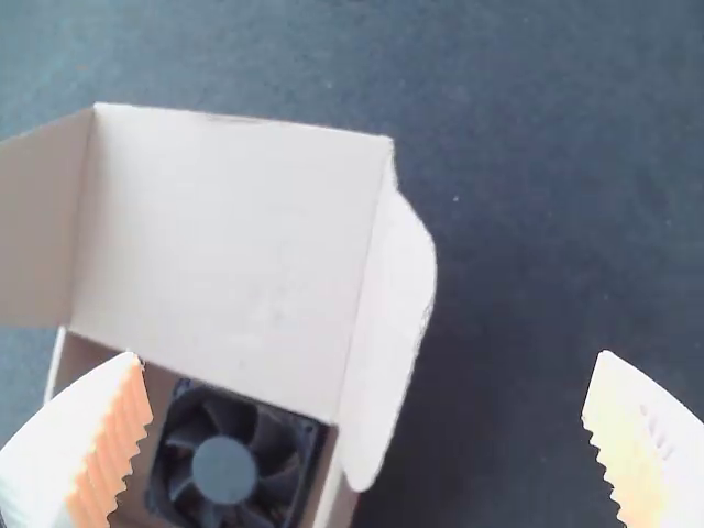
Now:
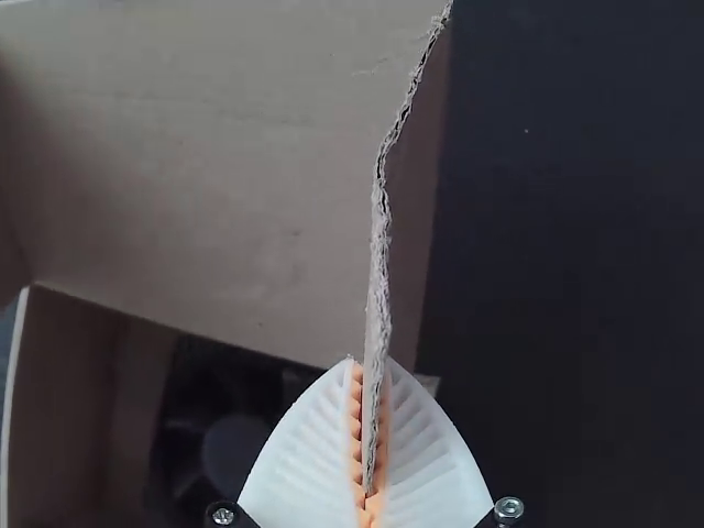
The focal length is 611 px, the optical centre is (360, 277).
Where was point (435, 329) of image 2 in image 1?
hidden
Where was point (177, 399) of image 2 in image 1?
[173, 424]
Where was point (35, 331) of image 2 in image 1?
[63, 371]
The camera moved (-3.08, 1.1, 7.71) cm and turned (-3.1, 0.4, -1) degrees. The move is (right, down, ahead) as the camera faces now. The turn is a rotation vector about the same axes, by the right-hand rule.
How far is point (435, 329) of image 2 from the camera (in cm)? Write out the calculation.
In image 1: hidden, so can't triangulate
Depth by eye ~ 28.6 cm
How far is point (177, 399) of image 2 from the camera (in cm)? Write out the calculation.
In image 1: (173, 424)
Lens distortion: too large to triangulate
Depth by eye ~ 26.8 cm
